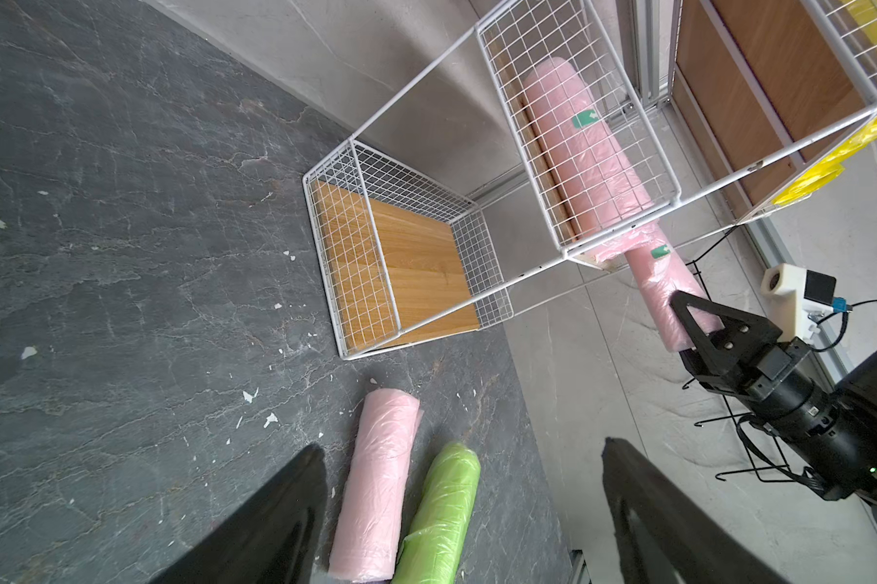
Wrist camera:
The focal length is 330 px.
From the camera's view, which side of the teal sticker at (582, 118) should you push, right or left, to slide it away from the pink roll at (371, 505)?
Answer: left
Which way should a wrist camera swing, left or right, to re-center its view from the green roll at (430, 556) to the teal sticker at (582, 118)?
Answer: right
